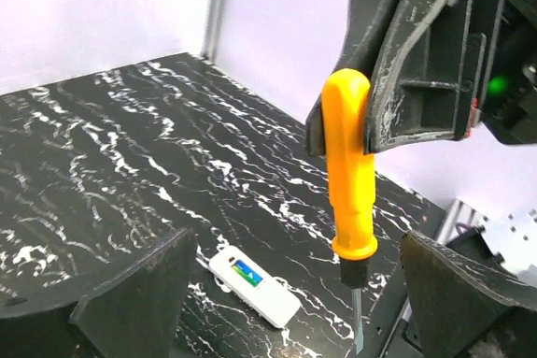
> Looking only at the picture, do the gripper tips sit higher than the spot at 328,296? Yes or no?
yes
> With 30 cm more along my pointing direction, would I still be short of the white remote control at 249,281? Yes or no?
no
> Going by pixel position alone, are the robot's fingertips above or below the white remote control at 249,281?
above
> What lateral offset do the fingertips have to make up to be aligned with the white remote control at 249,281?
6.6 cm to the left
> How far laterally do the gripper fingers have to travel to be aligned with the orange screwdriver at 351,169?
2.1 cm to the right
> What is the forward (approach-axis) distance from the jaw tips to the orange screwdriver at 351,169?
1.0 cm
